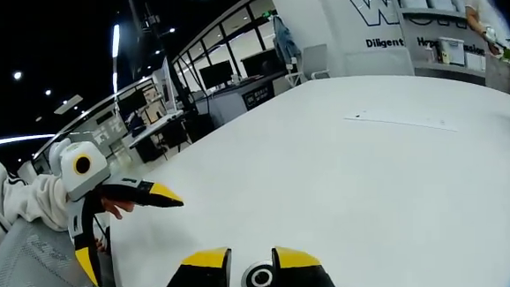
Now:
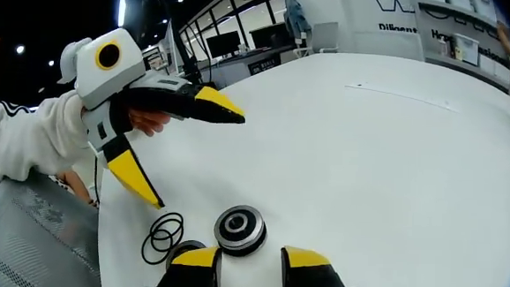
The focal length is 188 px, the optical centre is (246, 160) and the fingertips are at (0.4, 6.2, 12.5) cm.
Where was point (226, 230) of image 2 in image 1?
[252, 284]
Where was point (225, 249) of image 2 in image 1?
out of view
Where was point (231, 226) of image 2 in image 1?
[257, 281]
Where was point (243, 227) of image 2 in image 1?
[268, 283]
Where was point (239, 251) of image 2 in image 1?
out of view
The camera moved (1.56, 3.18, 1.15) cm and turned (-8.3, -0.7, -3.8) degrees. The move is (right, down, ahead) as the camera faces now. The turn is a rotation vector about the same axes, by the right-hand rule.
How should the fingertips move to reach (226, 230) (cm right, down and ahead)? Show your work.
Match in image 1: (252, 284)
Lens distortion: large, but it has little effect on this depth
Without the rotation = (252, 284) rotated by (8.3, 0.7, 3.8) degrees = (247, 248)
Disparity in x = 247 - 226 = 21 px
Pixels from centre = 247 - 246 = 1 px
Depth = (focal length · move right - pixels from centre · move ahead) / disparity = (188 · 1.56 - 1 · 1.15) / 21 = (293.28 - 1.15) / 21 = 292.13 / 21 = 13.9 cm
Right of the camera ≈ -1.6 cm
Down from the camera ≈ 5.5 cm
Offset = (right, down, depth) - fingertips = (-1.6, 5.5, 13.9) - (0.4, 6.2, 12.5) = (-2.0, -0.7, 1.4) cm
Would the fingertips close on that exact spot? maybe
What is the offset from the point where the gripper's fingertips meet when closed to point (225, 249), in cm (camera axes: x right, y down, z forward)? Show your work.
Match in image 1: out of view, so can't triangulate
Depth by eye ≈ 13.5 cm
Right of the camera ≈ -1.7 cm
Down from the camera ≈ 6.9 cm
Offset = (right, down, depth) - fingertips = (-1.7, 6.9, 13.5) - (0.4, 6.2, 12.5) = (-2.1, 0.7, 1.0) cm
Would the fingertips close on that exact spot? maybe
